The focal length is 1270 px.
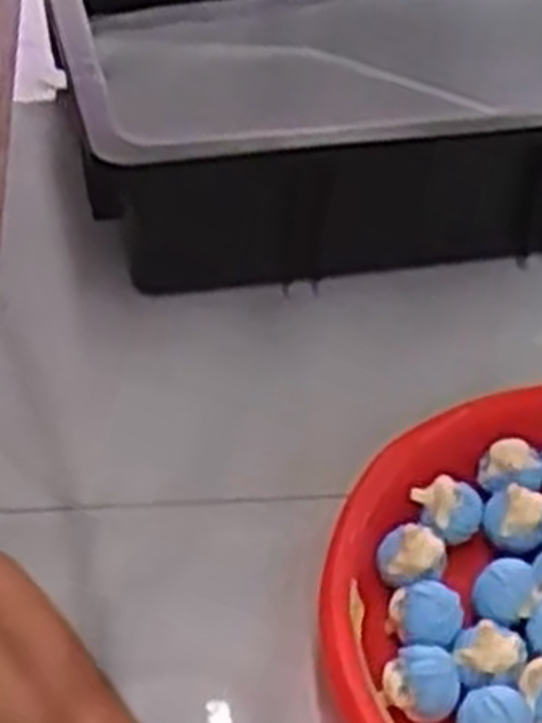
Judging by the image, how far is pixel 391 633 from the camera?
0.481 meters

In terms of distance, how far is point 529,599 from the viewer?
1.561 feet

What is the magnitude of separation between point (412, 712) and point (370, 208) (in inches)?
10.42

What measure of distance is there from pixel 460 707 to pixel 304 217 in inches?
10.55

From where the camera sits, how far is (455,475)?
52.1 centimetres

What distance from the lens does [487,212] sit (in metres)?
0.617

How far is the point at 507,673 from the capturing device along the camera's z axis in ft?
1.472

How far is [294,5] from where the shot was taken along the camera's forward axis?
0.830 m

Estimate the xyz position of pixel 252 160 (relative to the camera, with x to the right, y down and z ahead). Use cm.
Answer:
(-0.8, -9.1, 58.4)

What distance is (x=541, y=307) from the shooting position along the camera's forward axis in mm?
654

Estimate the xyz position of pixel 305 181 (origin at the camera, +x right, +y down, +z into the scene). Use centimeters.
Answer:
(1.7, -8.4, 59.7)

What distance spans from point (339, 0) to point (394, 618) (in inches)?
18.81

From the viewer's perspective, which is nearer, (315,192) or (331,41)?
(315,192)

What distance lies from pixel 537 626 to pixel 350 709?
8.4 cm

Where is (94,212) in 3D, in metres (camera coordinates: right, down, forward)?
(-0.087, -0.074, 0.649)

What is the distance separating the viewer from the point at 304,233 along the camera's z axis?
0.634 meters

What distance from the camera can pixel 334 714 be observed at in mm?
444

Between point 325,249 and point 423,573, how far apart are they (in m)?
0.219

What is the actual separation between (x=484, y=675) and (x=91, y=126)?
288 millimetres
